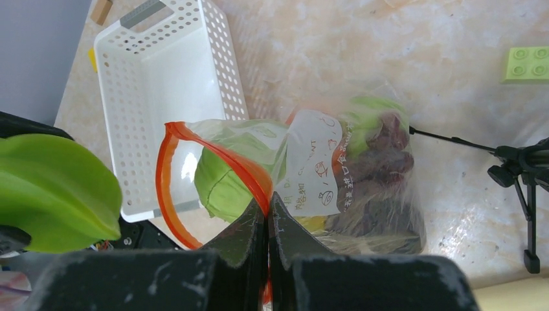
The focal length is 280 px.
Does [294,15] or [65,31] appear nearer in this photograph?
[294,15]

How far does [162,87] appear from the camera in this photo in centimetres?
48.9

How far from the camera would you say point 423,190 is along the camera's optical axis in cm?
32.6

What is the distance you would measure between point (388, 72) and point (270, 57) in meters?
0.163

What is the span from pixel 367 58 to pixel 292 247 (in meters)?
0.332

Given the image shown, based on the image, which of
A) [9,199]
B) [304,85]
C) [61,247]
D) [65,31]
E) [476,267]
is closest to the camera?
[9,199]

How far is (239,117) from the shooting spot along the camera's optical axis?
388mm

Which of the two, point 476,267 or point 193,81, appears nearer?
point 476,267

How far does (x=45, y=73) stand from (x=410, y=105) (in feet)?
2.402

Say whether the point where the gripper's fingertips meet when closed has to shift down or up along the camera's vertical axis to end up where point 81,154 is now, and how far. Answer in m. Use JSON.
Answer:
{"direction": "up", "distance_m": 0.022}

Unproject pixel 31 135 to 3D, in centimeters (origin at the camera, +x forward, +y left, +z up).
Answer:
(13.4, 11.8, 1.1)

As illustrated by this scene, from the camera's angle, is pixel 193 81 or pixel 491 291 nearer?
pixel 491 291

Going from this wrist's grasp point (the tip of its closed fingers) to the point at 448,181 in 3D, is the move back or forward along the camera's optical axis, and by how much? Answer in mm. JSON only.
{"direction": "forward", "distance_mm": 167}

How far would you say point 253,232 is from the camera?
0.089m

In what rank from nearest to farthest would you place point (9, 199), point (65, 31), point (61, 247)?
1. point (9, 199)
2. point (61, 247)
3. point (65, 31)

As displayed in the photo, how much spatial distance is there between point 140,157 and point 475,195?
0.468m

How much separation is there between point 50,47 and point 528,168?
2.687ft

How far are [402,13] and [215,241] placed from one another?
365 mm

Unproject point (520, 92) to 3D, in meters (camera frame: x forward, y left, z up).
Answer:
(0.290, -0.258, 0.067)

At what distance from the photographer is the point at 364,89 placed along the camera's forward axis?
0.349m

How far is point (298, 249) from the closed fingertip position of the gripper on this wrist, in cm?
7.4

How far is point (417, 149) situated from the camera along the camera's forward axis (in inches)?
12.93

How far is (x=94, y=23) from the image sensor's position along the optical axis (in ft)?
1.847

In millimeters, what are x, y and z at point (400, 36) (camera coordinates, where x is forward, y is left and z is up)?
(337, -152, 146)

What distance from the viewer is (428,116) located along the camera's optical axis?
324 millimetres

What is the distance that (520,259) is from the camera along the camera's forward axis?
28.9 cm

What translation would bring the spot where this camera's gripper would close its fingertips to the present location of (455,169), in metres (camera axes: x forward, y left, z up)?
(0.164, -0.208, 0.007)
